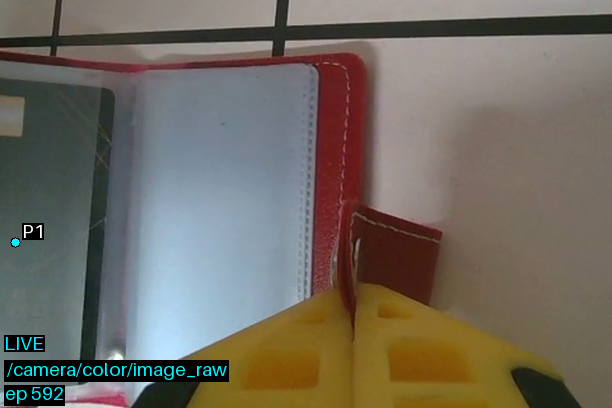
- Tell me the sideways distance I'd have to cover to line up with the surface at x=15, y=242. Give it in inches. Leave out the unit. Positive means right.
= -3.5
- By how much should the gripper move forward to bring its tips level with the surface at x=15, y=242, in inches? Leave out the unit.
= 1.5
